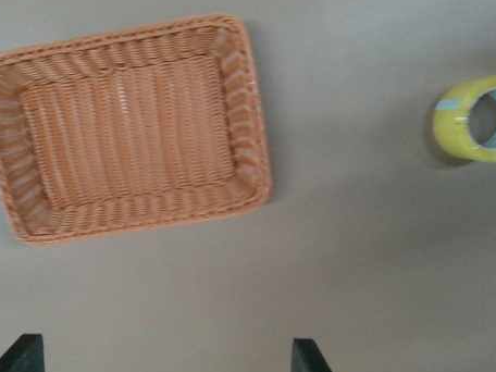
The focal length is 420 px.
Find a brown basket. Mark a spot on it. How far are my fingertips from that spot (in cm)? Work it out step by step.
Where the fingertips would meet: at (168, 360), depth: about 16.4 cm
Brown basket: at (129, 128), depth: about 58.0 cm
Forward = object depth - fingertip depth = 58.0 - 16.4 = 41.6 cm
Right of the fingertips: about -7.9 cm
Down from the fingertips: about -16.2 cm
Distance = sqrt(forward^2 + right^2 + down^2) = sqrt(41.6^2 + (-7.9)^2 + (-16.2)^2) = 45.3 cm
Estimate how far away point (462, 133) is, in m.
0.535
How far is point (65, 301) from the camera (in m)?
0.635
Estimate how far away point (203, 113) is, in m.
0.574
